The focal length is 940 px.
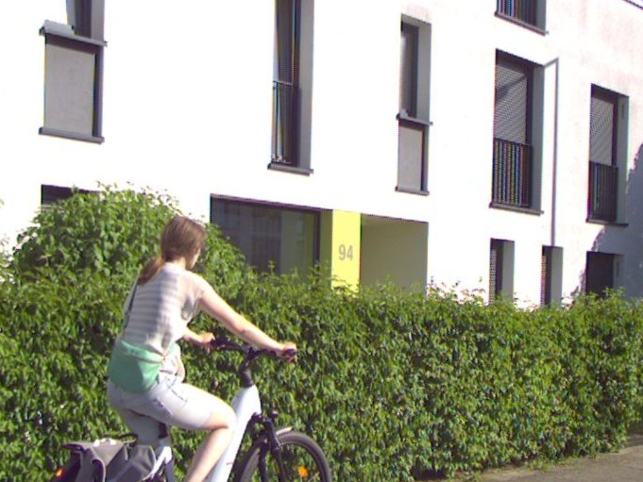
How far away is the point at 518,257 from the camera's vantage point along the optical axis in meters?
15.4

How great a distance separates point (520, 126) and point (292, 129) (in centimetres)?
512

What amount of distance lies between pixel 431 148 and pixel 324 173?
2319 millimetres

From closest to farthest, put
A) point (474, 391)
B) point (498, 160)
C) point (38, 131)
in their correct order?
point (474, 391) → point (38, 131) → point (498, 160)

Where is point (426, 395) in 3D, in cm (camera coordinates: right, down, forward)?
(85, 123, 774)

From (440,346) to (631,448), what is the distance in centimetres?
333

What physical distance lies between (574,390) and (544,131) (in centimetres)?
755

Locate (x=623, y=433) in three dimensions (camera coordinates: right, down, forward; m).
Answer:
(3.12, 1.94, 9.97)

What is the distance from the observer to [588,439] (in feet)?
31.7

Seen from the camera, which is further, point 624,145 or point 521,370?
point 624,145

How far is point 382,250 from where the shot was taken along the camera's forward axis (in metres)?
14.2

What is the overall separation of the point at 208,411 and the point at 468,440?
4.16m

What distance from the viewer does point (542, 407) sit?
8721 mm

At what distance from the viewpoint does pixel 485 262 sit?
14.6 m

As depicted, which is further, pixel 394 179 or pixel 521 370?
pixel 394 179

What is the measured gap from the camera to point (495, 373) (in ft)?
26.7

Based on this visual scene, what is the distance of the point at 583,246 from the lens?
1677cm

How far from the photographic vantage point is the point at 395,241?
14.1 meters

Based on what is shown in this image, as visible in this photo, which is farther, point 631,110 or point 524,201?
point 631,110

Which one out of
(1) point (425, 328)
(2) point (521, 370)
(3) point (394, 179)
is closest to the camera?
(1) point (425, 328)

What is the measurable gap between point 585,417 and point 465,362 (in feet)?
6.81

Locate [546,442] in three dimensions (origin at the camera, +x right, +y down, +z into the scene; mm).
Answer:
(2092, 1841, 8939)

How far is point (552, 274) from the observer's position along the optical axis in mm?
16444
